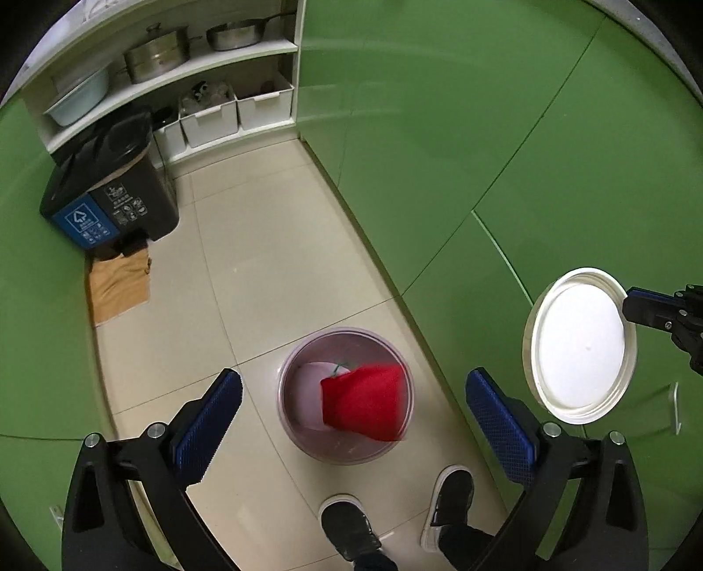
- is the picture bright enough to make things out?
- yes, it's lit well enough to see the room clearly.
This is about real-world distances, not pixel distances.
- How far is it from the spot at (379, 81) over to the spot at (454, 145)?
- Roughly 0.222 m in a straight line.
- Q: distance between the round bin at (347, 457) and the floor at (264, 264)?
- approx 0.569 m
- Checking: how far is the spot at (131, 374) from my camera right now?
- About 0.554 m from the camera.
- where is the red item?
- it's inside the pinkish tub on the floor.
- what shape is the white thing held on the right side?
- it's round, like a shallow disc with a rim.
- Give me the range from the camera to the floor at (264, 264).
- The depth is 0.741 m.
